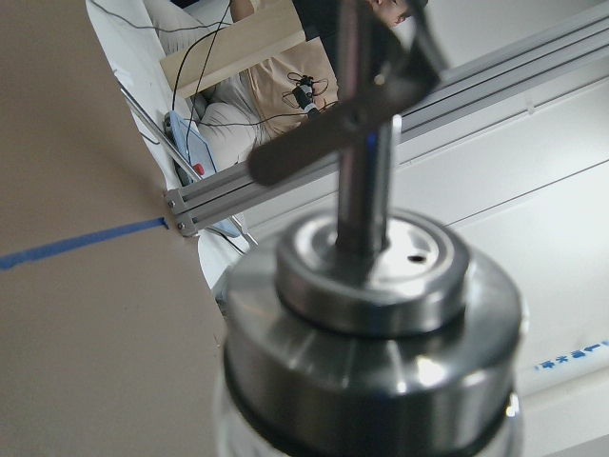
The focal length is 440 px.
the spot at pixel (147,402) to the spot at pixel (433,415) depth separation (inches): 11.3
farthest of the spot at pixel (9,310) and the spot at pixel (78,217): spot at pixel (78,217)
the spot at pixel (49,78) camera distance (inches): 17.9
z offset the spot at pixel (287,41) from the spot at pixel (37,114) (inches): 31.7
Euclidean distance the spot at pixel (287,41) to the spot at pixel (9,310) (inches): 43.0
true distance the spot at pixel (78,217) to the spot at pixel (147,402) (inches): 7.1
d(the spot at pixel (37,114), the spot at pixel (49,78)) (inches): 2.7
